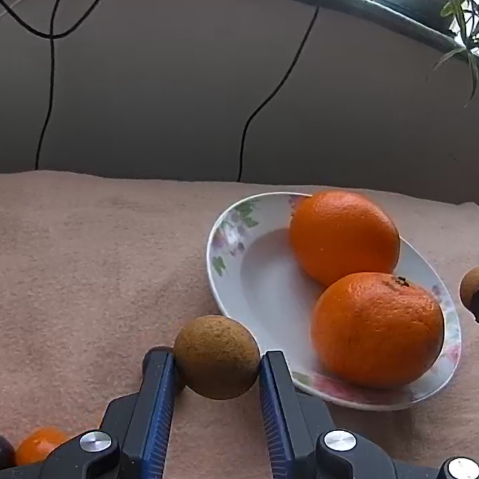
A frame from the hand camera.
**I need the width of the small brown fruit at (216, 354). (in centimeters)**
2.3 centimeters

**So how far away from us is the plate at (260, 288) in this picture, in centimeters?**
25.8 centimeters

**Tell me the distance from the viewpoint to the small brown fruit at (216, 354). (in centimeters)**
11.1 centimeters

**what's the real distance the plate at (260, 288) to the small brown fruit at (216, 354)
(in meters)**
0.149 meters

